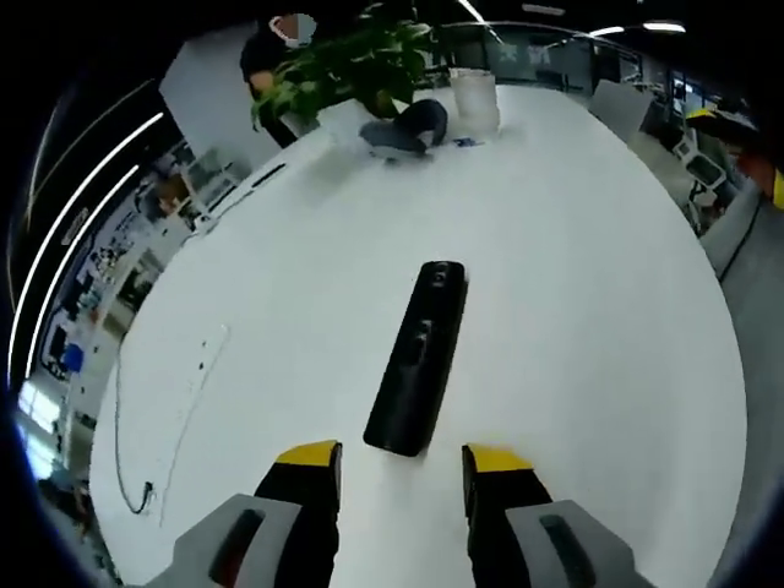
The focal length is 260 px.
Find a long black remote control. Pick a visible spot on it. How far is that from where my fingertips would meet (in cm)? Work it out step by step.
Where the fingertips would meet: at (400, 417), depth ≈ 12.4 cm
Long black remote control: at (401, 423), depth ≈ 15.1 cm
Forward = object depth − fingertip depth = 15.1 − 12.4 = 2.7 cm
Right of the fingertips ≈ 0.0 cm
Down from the fingertips ≈ 1.5 cm
Distance = √(forward² + right² + down²) = √(2.7² + 0.0² + 1.5²) = 3.1 cm
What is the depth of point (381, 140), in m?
0.34
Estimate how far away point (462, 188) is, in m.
0.30
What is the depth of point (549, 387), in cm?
15.1
